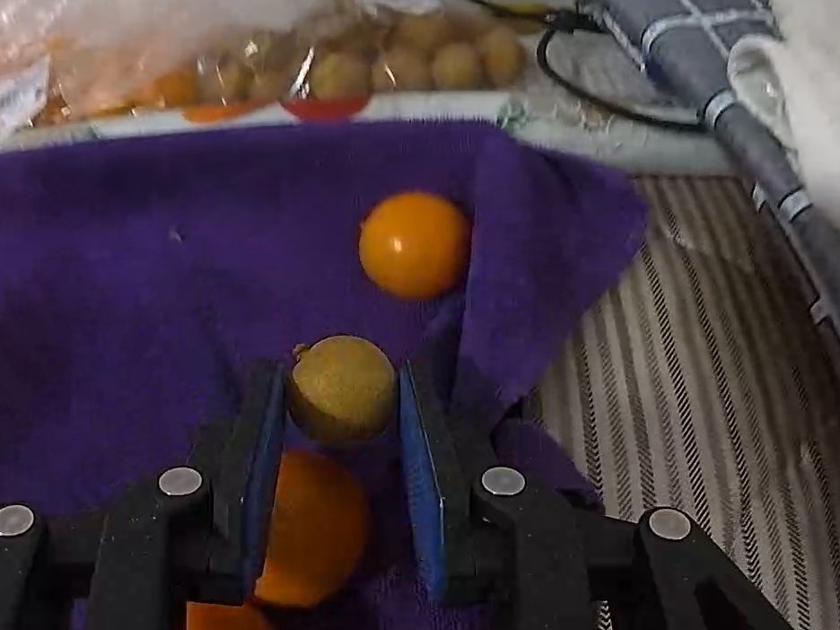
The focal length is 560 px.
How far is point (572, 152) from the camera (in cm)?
17.3
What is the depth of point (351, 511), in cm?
11.1
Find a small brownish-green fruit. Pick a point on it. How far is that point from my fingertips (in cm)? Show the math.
Where the fingertips would meet: at (344, 387), depth ≈ 12.9 cm
Small brownish-green fruit: at (342, 387), depth ≈ 10.8 cm
Ahead = object depth - fingertip depth = 10.8 - 12.9 = -2.1 cm
Right of the fingertips ≈ -0.1 cm
Down from the fingertips ≈ -0.6 cm
Straight-line distance = √(ahead² + right² + down²) = √((-2.1)² + (-0.1)² + (-0.6)²) = 2.2 cm
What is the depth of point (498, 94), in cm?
20.1
